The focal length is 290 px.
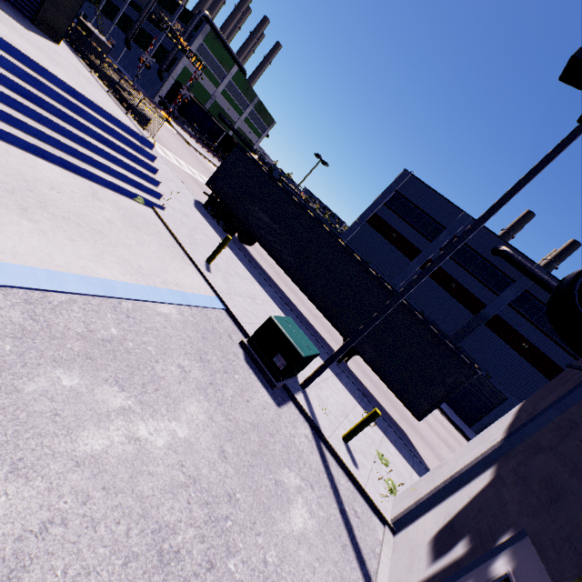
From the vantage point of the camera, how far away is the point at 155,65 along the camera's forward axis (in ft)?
168

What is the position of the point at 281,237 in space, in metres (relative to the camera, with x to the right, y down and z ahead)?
(-0.45, -2.53, 13.82)

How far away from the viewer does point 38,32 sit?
37.5 feet

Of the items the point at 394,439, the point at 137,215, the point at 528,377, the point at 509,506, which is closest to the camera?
the point at 509,506

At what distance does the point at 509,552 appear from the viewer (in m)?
3.81

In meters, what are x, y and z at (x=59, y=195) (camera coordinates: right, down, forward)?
(-5.30, -2.20, 6.67)

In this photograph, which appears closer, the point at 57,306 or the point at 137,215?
the point at 57,306

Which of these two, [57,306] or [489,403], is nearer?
[57,306]

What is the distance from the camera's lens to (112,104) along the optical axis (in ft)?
37.0

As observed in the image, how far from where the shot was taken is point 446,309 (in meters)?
29.4

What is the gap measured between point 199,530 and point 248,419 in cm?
220

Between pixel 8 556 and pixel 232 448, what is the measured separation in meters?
2.83

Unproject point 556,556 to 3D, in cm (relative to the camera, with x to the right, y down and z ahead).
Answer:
(293, 294, 321)

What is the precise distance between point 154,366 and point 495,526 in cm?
574

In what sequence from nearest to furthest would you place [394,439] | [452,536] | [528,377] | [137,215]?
[452,536]
[137,215]
[394,439]
[528,377]

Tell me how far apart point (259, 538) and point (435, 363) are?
8793 mm

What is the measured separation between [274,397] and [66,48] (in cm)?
1830

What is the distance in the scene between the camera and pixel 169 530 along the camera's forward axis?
3244 mm

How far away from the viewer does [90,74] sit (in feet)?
42.4

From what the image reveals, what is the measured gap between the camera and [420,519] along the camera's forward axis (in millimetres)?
5855

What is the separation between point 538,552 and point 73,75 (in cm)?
1607

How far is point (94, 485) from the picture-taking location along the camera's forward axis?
3.06 m

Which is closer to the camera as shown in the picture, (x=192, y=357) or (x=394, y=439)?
(x=192, y=357)
